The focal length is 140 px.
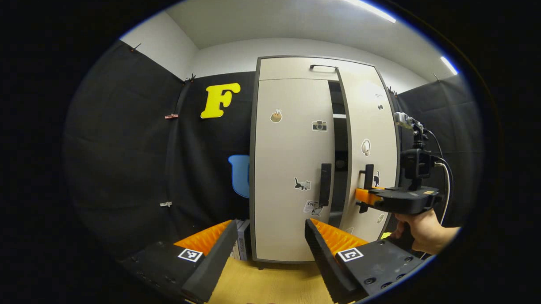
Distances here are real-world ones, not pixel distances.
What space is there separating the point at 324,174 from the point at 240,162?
599 mm

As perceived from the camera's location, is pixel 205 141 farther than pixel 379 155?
Yes

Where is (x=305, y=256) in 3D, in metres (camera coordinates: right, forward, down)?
(0.143, 0.408, 0.476)

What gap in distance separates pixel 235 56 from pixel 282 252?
1545mm

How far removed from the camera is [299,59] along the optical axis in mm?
449

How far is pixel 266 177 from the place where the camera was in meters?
0.439

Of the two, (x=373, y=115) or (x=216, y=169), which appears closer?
(x=373, y=115)

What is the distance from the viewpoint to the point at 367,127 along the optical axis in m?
0.380

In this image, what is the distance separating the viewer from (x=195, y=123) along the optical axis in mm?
883

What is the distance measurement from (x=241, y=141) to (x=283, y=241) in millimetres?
680

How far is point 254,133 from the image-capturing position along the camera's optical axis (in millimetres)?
452

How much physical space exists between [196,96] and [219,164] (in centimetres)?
61.3

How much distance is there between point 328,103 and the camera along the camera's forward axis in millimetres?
420

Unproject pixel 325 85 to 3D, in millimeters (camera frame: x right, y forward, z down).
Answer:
(194, 426, -268)

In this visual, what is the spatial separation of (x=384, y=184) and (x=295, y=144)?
0.354 m

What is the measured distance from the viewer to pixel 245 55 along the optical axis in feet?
3.107

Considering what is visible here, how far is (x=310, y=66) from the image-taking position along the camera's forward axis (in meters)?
0.435

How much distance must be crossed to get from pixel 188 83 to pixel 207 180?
0.890m

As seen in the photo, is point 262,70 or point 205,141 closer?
point 262,70

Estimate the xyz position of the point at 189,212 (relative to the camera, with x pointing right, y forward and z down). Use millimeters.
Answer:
(-609, 838, 510)

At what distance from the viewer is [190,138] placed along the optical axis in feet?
2.798
